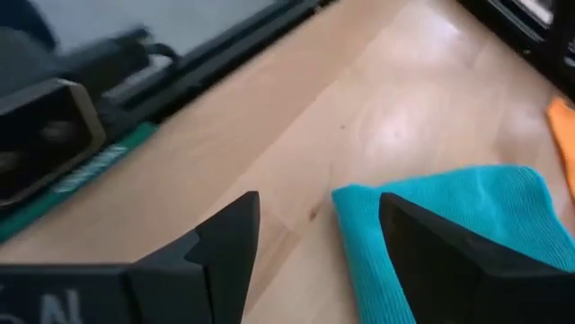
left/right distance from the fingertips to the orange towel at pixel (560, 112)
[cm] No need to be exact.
28cm right
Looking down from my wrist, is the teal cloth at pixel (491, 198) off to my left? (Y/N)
N
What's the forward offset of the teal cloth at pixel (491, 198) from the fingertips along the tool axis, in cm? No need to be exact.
~7cm
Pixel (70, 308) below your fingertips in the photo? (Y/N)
Y
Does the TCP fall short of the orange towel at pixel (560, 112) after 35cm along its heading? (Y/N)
N
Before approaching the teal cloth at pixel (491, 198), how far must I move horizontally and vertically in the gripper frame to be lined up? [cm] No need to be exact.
12cm right, then 3cm down
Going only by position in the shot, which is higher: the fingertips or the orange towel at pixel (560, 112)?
the orange towel at pixel (560, 112)
